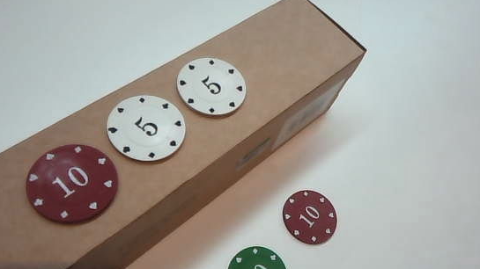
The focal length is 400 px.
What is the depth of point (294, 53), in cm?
24.8
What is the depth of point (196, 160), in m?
0.203
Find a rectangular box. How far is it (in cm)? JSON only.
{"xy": [25, 266], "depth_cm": 16.6}
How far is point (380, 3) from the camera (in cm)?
38.9
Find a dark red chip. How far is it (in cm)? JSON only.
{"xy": [71, 183], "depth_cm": 18.2}
